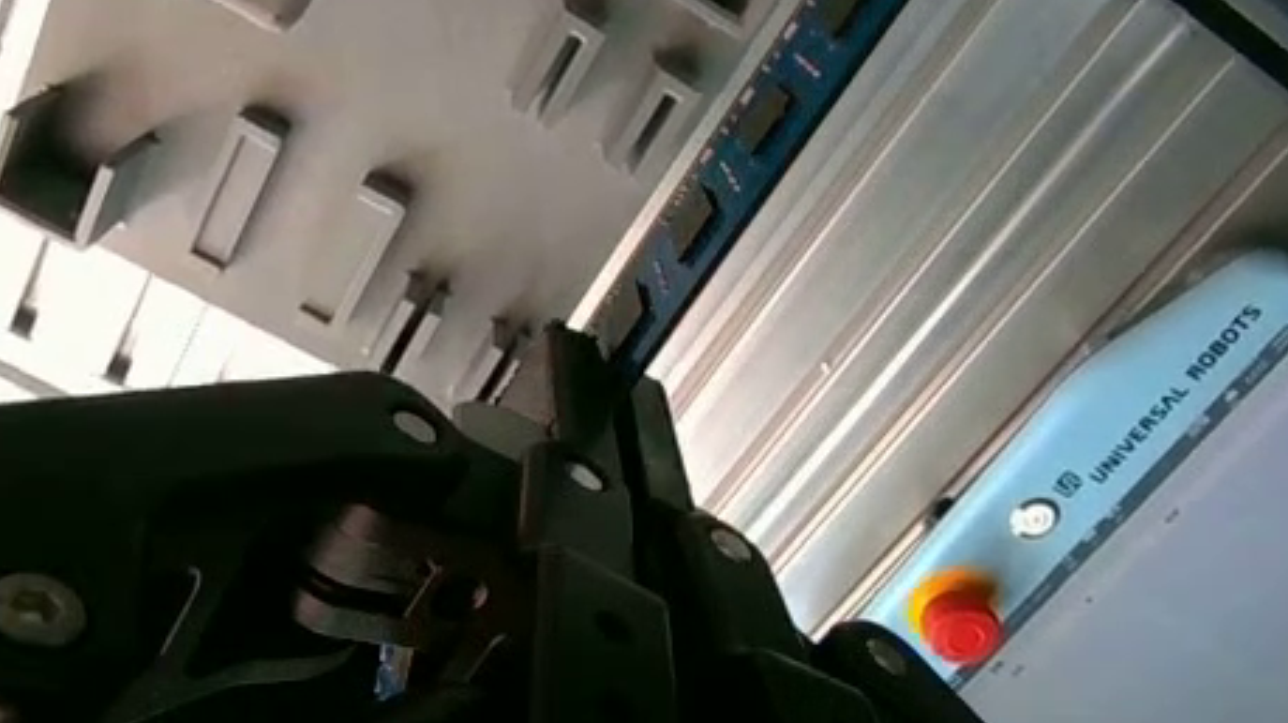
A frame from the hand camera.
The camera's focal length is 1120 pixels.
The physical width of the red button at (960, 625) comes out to 1.1 inches.
